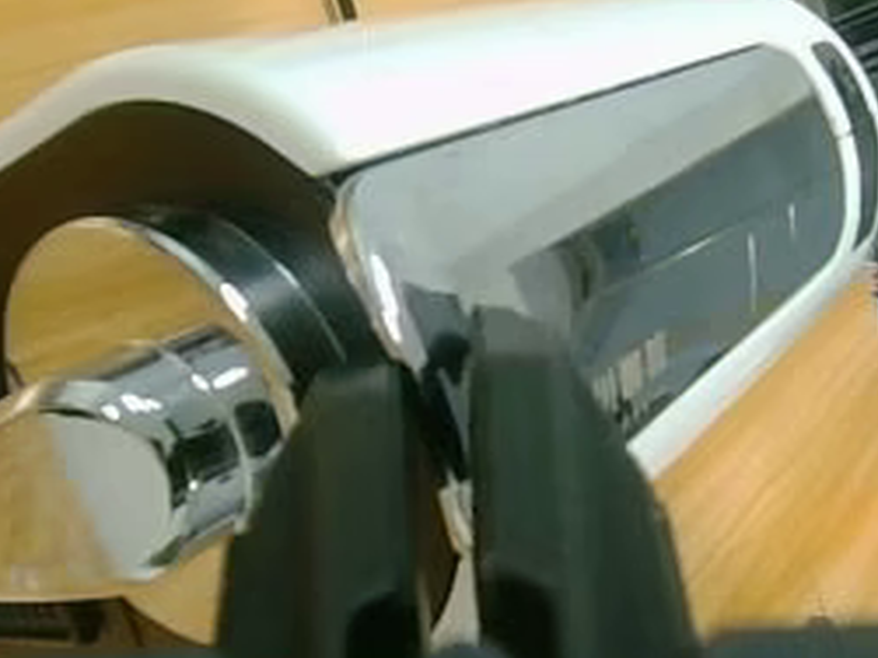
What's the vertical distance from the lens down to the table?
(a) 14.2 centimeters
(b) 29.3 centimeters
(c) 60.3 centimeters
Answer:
b
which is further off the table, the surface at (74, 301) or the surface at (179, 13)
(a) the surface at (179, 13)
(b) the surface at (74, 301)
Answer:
b
